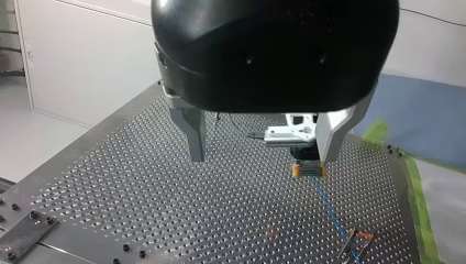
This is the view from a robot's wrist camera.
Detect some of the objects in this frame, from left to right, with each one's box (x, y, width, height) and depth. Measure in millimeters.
1. metal bar: [0, 70, 25, 7], 2196 mm
2. green tape: [362, 119, 26, 24], 1056 mm
3. green tape: [404, 156, 39, 108], 710 mm

